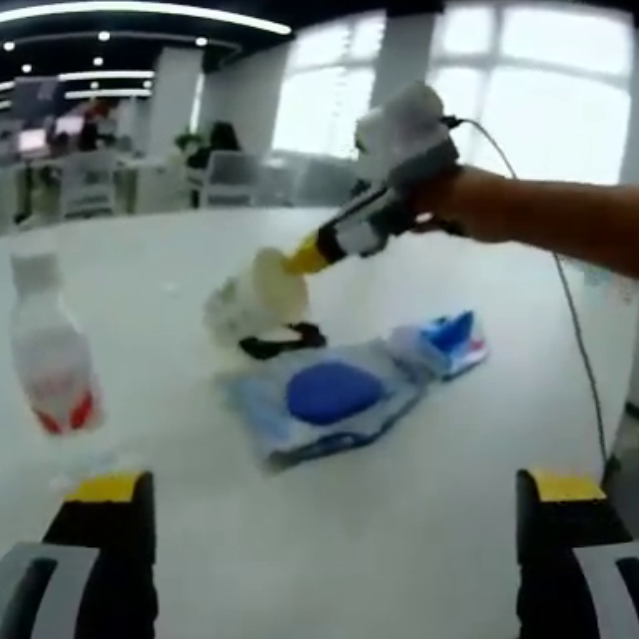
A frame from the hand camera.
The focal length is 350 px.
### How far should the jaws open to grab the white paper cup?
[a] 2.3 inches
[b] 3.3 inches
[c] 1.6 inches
a

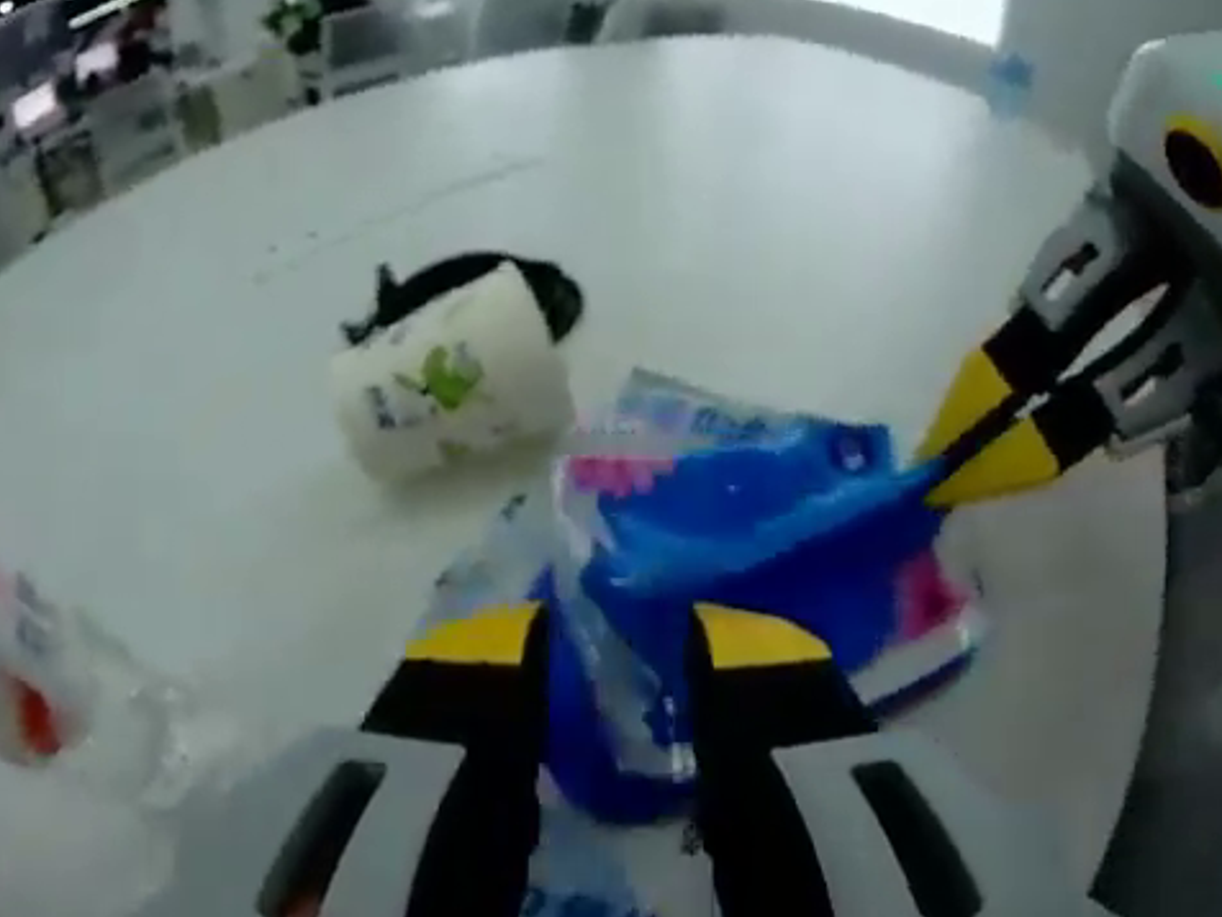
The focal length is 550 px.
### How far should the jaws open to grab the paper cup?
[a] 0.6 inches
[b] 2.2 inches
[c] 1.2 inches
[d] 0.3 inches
b

